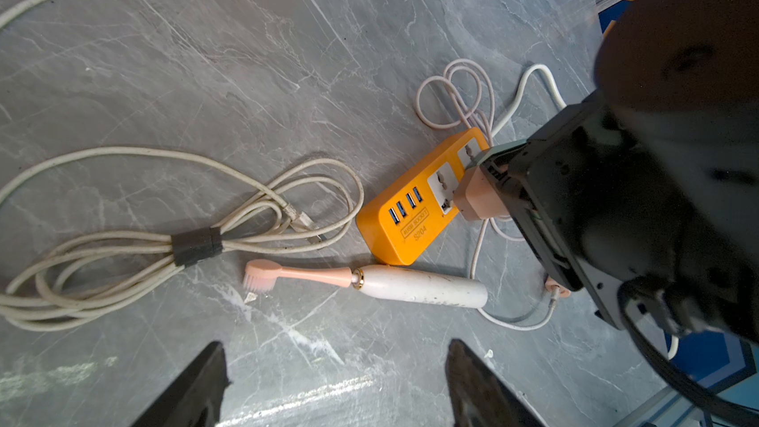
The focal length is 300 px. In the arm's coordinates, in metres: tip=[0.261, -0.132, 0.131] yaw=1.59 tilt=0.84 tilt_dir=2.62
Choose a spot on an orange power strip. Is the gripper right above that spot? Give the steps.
Orange power strip: at (410, 221)
Where the gripper would land: (247, 307)
Offset right in the image ≈ 0.118 m
Offset up in the image ≈ 0.056 m
Image right, in the arm's axes = (cos(yaw), sin(yaw)) = (cos(1.59), sin(1.59)) = (-0.019, 1.000)
Image up, in the arm's axes = (-sin(yaw), cos(yaw)) = (-1.000, -0.019)
Move = offset right × image right + offset up × image up = 0.118 × (-0.019, 1.000) + 0.056 × (-1.000, -0.019) = (-0.058, 0.117) m
New position = tip + move = (0.261, -0.132) + (-0.058, 0.117) = (0.203, -0.015) m
Length of the move = √((-0.058)² + 0.117²) = 0.131 m
Lined up (within 0.02 m)? 0.131 ≥ 0.02, so no
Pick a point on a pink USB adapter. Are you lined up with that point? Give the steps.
Pink USB adapter: at (474, 197)
Where the gripper would land: (247, 307)
Offset right in the image ≈ 0.158 m
Offset up in the image ≈ 0.073 m
Image right, in the arm's axes = (cos(yaw), sin(yaw)) = (cos(1.59), sin(1.59)) = (-0.019, 1.000)
Image up, in the arm's axes = (-sin(yaw), cos(yaw)) = (-1.000, -0.019)
Move = offset right × image right + offset up × image up = 0.158 × (-0.019, 1.000) + 0.073 × (-1.000, -0.019) = (-0.076, 0.157) m
New position = tip + move = (0.261, -0.132) + (-0.076, 0.157) = (0.185, 0.025) m
Length of the move = √((-0.076)² + 0.157²) = 0.174 m
Lined up (within 0.02 m)? 0.174 ≥ 0.02, so no
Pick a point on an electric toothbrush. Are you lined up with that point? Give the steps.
Electric toothbrush: at (424, 290)
Where the gripper would land: (247, 307)
Offset right in the image ≈ 0.137 m
Offset up in the image ≈ 0.005 m
Image right, in the arm's axes = (cos(yaw), sin(yaw)) = (cos(1.59), sin(1.59)) = (-0.019, 1.000)
Image up, in the arm's axes = (-sin(yaw), cos(yaw)) = (-1.000, -0.019)
Move = offset right × image right + offset up × image up = 0.137 × (-0.019, 1.000) + 0.005 × (-1.000, -0.019) = (-0.008, 0.137) m
New position = tip + move = (0.261, -0.132) + (-0.008, 0.137) = (0.253, 0.005) m
Length of the move = √((-0.008)² + 0.137²) = 0.137 m
Lined up (within 0.02 m)? 0.137 ≥ 0.02, so no
